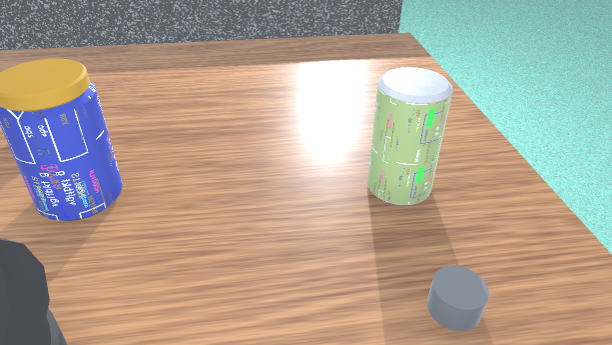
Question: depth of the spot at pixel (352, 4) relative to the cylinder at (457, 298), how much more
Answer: That's about 556 millimetres.

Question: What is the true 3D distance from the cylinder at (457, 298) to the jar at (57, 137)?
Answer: Estimated: 342 millimetres.

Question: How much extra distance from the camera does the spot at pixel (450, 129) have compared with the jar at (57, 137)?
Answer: Looks like 197 millimetres.

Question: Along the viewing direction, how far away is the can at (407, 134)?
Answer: 407 millimetres or so.

